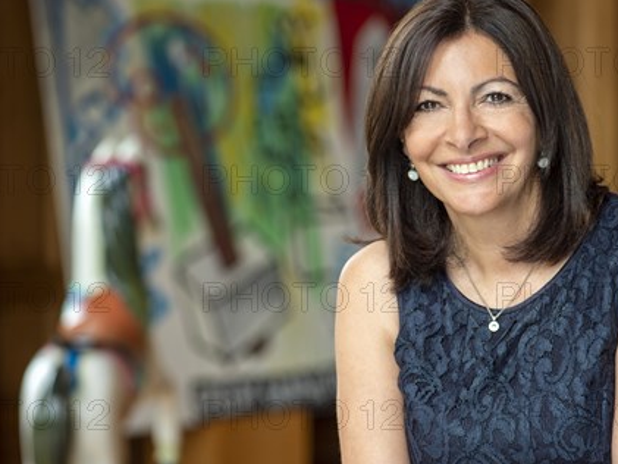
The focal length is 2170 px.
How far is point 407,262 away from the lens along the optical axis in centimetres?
314

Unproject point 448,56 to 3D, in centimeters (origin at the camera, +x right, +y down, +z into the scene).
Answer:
(19, -24, 292)

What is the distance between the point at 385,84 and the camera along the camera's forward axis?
9.73 feet

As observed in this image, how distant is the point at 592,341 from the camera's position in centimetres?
292

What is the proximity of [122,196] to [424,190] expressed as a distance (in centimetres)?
165

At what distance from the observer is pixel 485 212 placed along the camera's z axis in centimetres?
298

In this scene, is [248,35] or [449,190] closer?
[449,190]

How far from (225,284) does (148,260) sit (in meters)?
0.35

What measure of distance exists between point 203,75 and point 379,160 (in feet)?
12.0

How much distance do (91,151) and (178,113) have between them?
440mm

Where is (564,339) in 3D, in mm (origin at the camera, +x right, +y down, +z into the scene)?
(349, 147, 2955)

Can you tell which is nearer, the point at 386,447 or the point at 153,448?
the point at 386,447

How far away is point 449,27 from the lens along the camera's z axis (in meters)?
2.93

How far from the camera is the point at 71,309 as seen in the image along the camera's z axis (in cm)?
476

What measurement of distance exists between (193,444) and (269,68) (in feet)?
4.01

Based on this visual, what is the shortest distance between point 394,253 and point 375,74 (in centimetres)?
31

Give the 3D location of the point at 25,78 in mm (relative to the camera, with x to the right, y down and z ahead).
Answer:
(-870, -471, 6667)

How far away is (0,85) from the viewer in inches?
260

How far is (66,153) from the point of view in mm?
6191

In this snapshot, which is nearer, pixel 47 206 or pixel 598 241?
pixel 598 241

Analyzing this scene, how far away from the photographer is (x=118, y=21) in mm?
6457
